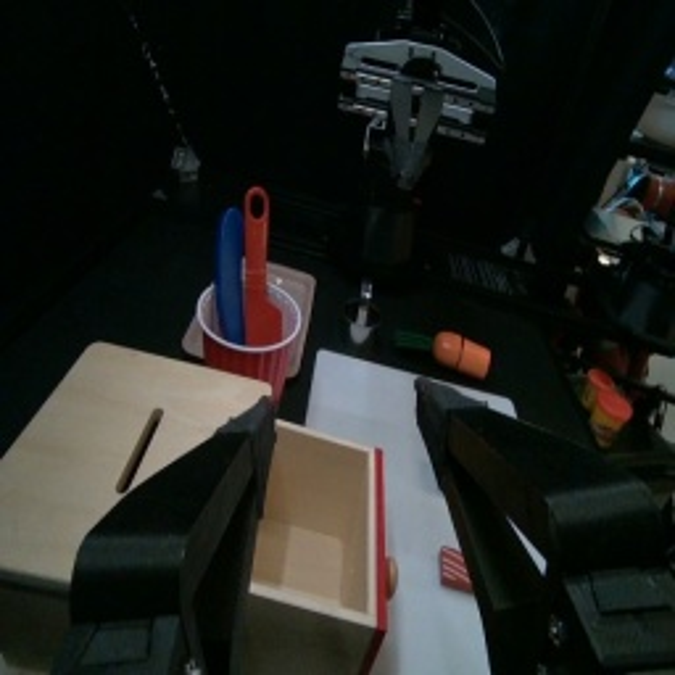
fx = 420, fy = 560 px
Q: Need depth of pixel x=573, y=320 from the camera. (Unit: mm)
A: The camera is 725mm from pixel x=573, y=320.
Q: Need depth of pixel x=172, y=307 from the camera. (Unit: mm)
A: The camera is 543mm from pixel x=172, y=307.
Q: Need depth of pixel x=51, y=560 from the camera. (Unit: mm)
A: The camera is 208mm from pixel x=51, y=560.
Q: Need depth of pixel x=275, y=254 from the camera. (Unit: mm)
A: The camera is 680mm from pixel x=275, y=254.
